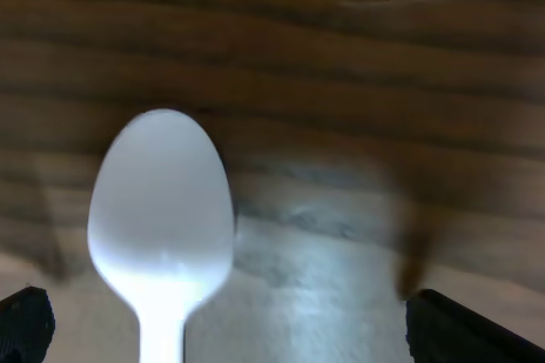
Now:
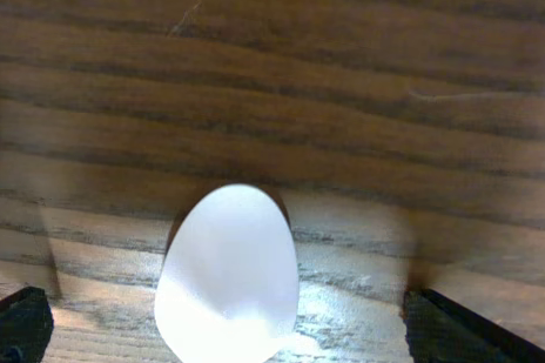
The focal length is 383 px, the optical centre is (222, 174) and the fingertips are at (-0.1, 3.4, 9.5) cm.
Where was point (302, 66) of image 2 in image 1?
out of view
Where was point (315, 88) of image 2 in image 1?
[231, 0]
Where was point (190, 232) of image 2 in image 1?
[114, 167]
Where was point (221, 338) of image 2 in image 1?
[162, 275]
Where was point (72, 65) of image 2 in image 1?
out of view
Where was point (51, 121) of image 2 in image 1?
out of view
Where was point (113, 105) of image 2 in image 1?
[24, 28]
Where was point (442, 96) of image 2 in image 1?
[371, 4]
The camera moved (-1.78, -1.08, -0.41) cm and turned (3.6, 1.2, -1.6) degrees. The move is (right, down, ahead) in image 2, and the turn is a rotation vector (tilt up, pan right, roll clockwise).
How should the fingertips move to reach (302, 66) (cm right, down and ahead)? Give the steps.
Match in image 1: out of view, so can't triangulate
Depth ≈ 7.6 cm
Right of the camera = (x - centre x) * depth / focal length = (302 - 222) * 7.6 / 383 = 1.6 cm
Down from the camera = (y - centre y) * depth / focal length = (66 - 174) * 7.6 / 383 = -2.1 cm
From the fingertips = (right, down, depth) - fingertips = (1.6, -2.1, 7.6) - (-0.1, 3.4, 9.5) = (1.7, -5.5, -1.9) cm
Would closing now pinch that exact spot? no
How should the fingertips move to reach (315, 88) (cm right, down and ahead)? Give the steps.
Match in image 1: (231, 0)
Lens distortion: small
Corrected for the turn = (231, 0) rotated by (-3.6, -1.2, 1.6) degrees = (227, 29)
Shift in x = 227 - 315 = -88 px
Pixels from centre = 227 - 222 = 5 px
Depth = (focal length * move right - pixels from centre * move ahead) / shift = (383 * (-1.78) - 5 * (-0.41)) / (-88) = (-681.74 - (-2.05)) / (-88) = -679.69 / (-88) = 7.7 cm
Right of the camera = (x - centre x) * depth / focal length = (315 - 222) * 7.7 / 383 = 1.9 cm
Down from the camera = (y - centre y) * depth / focal length = (88 - 174) * 7.7 / 383 = -1.7 cm
From the fingertips = (right, down, depth) - fingertips = (1.9, -1.7, 7.7) - (-0.1, 3.4, 9.5) = (2.0, -5.1, -1.8) cm
Would closing now pinch that exact spot? no
